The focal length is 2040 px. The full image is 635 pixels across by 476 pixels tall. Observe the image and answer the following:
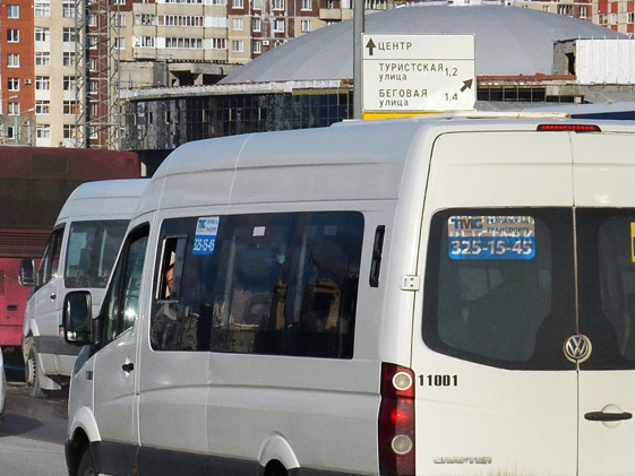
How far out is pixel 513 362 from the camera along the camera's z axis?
894cm

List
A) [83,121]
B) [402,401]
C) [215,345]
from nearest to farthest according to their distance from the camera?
[402,401], [215,345], [83,121]

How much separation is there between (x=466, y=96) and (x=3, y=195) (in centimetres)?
718

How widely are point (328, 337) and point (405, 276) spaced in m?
0.68

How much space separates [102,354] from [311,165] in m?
2.46

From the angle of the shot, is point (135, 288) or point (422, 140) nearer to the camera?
point (422, 140)

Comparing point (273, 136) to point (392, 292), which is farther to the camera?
point (273, 136)

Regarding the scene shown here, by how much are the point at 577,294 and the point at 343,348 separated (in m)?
1.09

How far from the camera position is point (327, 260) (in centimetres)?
956

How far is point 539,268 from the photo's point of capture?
9.03 m

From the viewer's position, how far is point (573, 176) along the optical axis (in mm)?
9136

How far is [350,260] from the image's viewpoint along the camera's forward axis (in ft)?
30.7

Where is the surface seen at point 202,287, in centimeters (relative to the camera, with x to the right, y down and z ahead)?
(-60, 26, 1074)

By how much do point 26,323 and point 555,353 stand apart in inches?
785

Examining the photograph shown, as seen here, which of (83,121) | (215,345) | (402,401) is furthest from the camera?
(83,121)

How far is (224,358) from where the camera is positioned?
1032cm

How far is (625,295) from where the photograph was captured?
9.13 metres

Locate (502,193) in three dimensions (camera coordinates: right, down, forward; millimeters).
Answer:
(820, -197, 9031)

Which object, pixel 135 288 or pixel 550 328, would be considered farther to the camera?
pixel 135 288

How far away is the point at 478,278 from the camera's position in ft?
29.4

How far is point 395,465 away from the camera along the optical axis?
8794 mm

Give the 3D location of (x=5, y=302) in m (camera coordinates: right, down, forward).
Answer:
(-4.63, 0.96, 30.60)

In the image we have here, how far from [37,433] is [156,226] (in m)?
10.7
